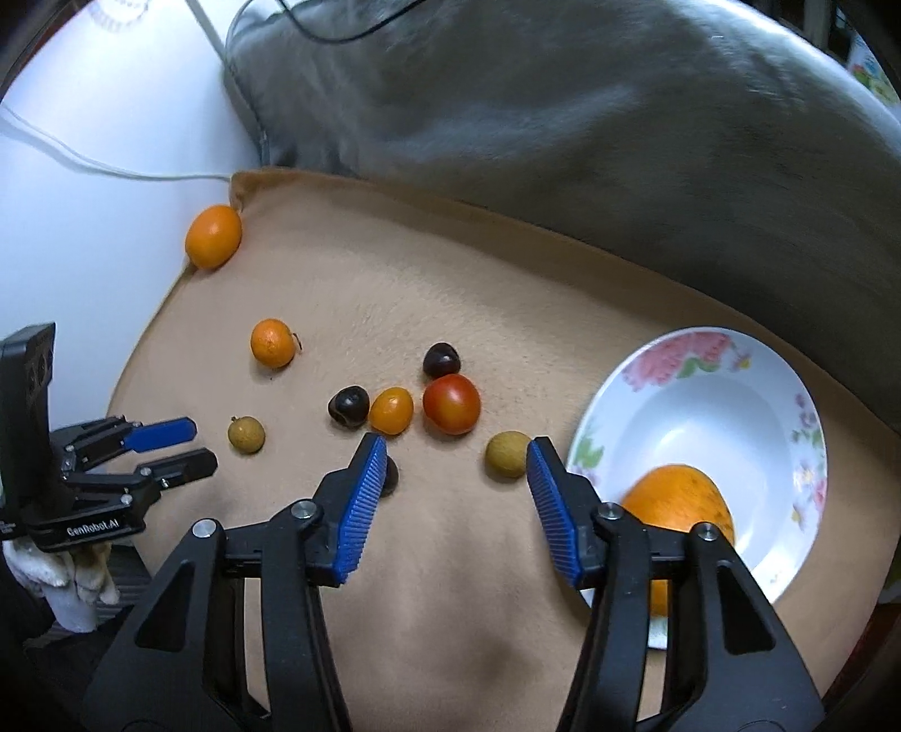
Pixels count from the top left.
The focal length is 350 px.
Query: Find the true width of the red tomato located at [451, 402]. Use meters.
Result: 0.033 m
Query: Not the pixel distance, the real one: how far is the floral bowl located at [711, 400] from the orange located at [214, 235] (meters)?
Result: 0.446 m
Query: Between the red tomato located at [451, 402] and the grey blanket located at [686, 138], which is at greater depth?
Result: the red tomato
Query: Find the distance between the floral bowl and the camera. Use meters.
Result: 0.161 m
